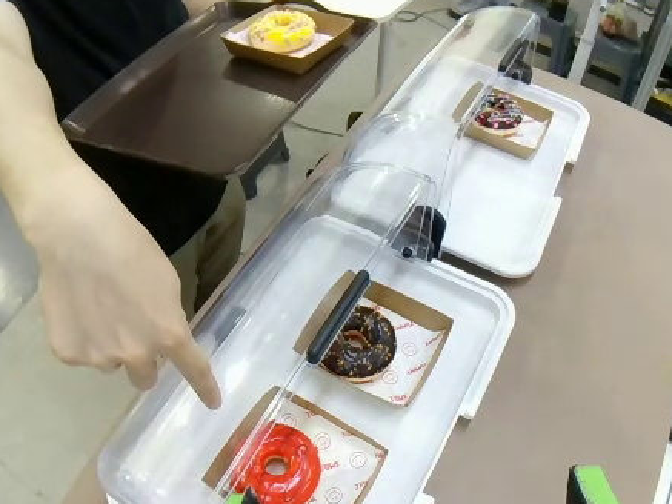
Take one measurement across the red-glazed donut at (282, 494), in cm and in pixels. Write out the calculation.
True size ≈ 7.2 cm
Edges: (253, 456), (314, 488)
Size in pixels = √((314 − 253)² + (488 − 456)²) = 69 px
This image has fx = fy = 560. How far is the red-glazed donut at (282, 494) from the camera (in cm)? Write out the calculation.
Depth = focal length × true size ÷ size in pixels = 560 × 7.2 ÷ 69 = 58.4 cm
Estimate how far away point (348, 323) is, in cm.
68.6
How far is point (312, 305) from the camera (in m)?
0.701
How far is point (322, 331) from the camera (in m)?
0.616
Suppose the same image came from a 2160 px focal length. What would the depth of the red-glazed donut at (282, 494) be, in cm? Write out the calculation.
Depth = focal length × true size ÷ size in pixels = 2160 × 7.2 ÷ 69 = 225.4 cm
